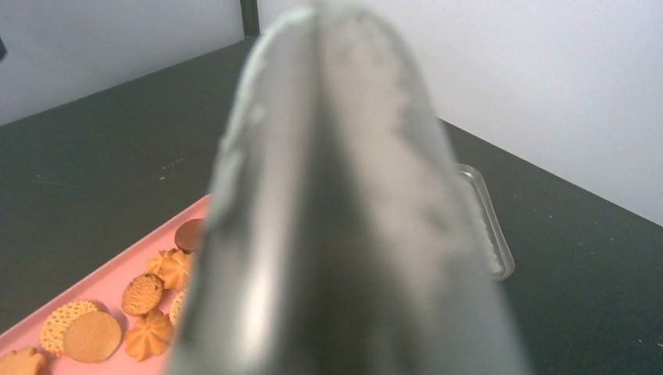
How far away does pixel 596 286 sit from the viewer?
371mm

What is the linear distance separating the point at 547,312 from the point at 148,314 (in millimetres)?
399

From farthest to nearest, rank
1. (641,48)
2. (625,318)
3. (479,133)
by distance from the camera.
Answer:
(479,133) > (641,48) > (625,318)

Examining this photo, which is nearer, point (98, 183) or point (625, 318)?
point (625, 318)

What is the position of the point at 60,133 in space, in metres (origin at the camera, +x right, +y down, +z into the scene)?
(-0.409, -0.085, 0.512)

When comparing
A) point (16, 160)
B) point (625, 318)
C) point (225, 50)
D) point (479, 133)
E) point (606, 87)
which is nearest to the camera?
point (625, 318)

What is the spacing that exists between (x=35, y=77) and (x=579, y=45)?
815mm

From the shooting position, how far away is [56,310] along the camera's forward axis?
1.023 ft

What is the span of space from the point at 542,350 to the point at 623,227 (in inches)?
9.18

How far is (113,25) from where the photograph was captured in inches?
24.05

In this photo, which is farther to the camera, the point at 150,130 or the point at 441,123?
the point at 441,123

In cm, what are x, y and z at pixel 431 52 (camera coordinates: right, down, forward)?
(17.4, -22.8, 56.5)

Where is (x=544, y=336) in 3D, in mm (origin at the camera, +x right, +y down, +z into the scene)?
(214, 146, 330)

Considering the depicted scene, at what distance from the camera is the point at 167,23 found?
2.240 ft

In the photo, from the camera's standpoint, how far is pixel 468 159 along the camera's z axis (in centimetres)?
51.0

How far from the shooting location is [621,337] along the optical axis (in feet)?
1.09

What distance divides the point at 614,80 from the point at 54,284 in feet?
2.24

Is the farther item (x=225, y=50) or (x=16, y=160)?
(x=225, y=50)

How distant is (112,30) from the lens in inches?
24.11

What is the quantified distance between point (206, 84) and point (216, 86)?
0.070 ft

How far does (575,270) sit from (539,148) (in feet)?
0.71

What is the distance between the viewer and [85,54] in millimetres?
597

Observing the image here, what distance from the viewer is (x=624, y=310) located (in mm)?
352
